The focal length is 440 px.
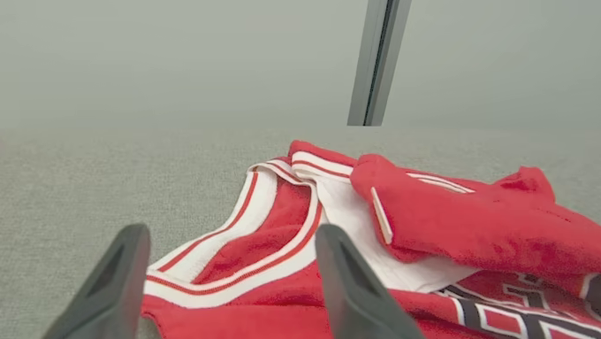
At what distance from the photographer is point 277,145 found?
0.404 m

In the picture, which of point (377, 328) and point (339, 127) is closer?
point (377, 328)

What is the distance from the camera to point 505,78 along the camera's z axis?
79.3cm

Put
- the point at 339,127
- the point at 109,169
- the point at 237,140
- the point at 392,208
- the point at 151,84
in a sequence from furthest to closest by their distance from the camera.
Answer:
1. the point at 151,84
2. the point at 339,127
3. the point at 237,140
4. the point at 109,169
5. the point at 392,208

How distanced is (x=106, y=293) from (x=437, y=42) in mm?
749

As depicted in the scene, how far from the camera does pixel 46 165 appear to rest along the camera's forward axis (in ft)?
1.113

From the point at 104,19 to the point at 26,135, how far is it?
0.303 metres

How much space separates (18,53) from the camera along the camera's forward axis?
25.16 inches

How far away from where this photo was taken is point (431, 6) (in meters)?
0.716

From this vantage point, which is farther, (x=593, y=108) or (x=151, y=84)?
(x=593, y=108)

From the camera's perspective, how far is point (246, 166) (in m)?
0.356

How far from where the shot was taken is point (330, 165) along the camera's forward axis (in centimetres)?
31.5

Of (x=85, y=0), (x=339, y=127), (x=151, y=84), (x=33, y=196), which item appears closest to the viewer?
(x=33, y=196)

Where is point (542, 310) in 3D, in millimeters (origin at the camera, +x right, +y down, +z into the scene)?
(119, 70, 224)

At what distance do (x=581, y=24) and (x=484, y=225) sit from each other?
69.2 cm

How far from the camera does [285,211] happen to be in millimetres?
287

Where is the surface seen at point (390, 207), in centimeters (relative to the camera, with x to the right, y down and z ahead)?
(5.0, 2.2, 25.3)

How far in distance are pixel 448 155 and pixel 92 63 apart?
54.8 cm

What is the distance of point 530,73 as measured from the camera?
795mm

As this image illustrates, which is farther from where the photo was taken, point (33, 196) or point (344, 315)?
point (33, 196)

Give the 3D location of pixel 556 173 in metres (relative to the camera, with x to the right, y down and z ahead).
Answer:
(0.213, 0.005, 0.390)

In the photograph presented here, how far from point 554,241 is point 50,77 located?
0.708 metres

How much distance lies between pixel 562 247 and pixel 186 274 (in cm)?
18.9
